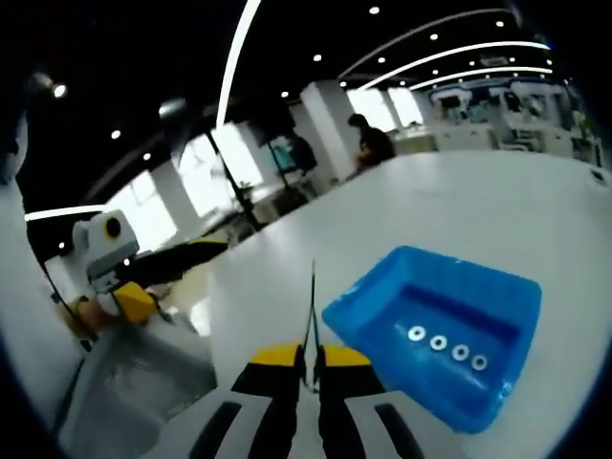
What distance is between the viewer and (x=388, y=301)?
0.215m

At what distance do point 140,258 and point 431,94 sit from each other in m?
7.509

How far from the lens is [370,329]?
197 mm

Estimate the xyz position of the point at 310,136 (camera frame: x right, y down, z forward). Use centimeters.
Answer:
(4.3, -243.4, 406.5)

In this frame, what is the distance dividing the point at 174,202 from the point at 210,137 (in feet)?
11.283

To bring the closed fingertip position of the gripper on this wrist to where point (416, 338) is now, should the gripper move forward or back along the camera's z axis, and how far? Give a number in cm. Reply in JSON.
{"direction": "forward", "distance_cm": 3.3}

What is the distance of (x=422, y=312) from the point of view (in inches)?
7.14

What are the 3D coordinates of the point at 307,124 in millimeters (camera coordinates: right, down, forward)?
(-21, -2704, 3978)

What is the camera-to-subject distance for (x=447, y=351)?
0.427ft

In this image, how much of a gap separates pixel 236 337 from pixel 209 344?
0.060 meters

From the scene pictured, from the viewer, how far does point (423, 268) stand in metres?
0.192

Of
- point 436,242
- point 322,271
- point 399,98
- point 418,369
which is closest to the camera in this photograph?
point 418,369

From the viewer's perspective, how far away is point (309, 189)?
2341 millimetres

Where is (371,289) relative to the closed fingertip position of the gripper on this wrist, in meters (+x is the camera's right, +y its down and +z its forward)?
(0.062, -0.016, 0.074)

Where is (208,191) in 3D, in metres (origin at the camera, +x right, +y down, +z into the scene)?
(-2.008, -1.077, 3.640)

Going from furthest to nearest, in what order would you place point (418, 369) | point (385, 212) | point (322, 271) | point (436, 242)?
point (385, 212)
point (322, 271)
point (436, 242)
point (418, 369)

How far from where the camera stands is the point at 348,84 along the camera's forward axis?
148.19 inches

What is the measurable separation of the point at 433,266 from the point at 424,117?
687.7cm

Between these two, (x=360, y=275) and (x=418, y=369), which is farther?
(x=360, y=275)

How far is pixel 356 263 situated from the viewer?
326mm

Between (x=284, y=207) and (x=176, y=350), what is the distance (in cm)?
270.3

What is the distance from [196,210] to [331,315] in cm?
419.7

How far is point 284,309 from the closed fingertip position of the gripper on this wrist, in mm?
180

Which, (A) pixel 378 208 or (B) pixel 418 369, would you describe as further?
(A) pixel 378 208

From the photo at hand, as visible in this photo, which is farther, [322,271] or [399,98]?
[399,98]

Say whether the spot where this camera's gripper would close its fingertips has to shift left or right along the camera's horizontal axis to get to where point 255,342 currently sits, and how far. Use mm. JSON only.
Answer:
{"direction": "left", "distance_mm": 78}

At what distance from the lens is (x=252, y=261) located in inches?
20.96
